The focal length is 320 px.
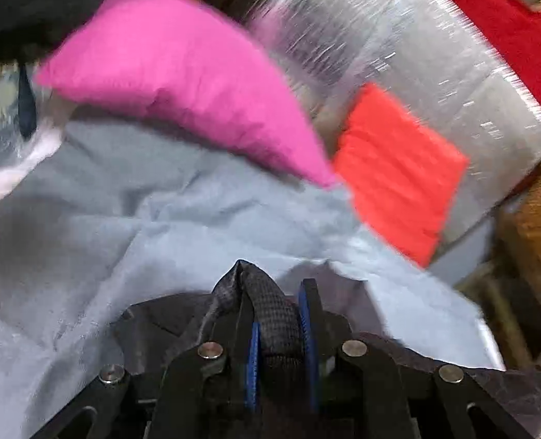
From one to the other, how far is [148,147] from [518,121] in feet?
3.189

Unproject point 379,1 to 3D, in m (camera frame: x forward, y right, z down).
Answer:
(0.608, 0.264, -0.523)

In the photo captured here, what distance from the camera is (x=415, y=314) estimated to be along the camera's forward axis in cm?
57.5

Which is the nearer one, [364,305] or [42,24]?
[42,24]

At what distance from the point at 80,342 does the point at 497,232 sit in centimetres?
124.7

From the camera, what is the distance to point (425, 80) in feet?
2.343

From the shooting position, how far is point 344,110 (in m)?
0.804

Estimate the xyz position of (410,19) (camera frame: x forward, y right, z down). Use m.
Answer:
(0.623, 0.347, -0.492)

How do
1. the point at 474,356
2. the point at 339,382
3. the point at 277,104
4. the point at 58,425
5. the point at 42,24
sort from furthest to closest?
the point at 474,356, the point at 277,104, the point at 42,24, the point at 339,382, the point at 58,425

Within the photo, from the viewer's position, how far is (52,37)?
9.73 inches

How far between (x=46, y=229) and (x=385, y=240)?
68.2 cm

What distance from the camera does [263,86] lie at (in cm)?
36.3

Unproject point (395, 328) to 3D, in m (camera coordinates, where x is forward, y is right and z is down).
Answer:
(0.507, 0.218, 0.193)

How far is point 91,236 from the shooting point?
1.008 feet

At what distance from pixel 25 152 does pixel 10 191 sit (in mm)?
58

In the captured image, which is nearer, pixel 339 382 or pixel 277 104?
pixel 339 382

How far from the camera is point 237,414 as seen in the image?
66 millimetres

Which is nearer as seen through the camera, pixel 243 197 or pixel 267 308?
pixel 267 308

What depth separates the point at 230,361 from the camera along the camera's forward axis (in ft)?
0.257

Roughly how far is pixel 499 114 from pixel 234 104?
82.0 centimetres

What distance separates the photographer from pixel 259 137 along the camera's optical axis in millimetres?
354

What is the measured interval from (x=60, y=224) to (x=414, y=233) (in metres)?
0.764

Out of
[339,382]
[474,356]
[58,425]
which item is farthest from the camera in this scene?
[474,356]
